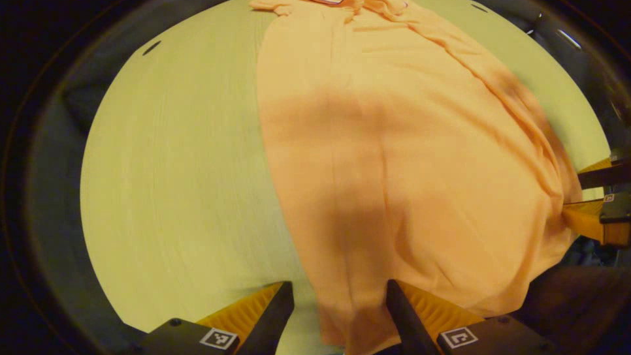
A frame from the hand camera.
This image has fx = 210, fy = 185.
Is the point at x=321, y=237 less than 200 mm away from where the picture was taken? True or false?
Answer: True
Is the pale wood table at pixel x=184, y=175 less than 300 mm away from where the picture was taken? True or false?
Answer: True
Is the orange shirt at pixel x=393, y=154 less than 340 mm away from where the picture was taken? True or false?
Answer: True
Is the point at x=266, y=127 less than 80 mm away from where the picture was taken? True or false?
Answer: False
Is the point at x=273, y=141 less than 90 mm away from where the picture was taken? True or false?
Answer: False
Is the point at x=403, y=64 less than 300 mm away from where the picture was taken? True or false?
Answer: True
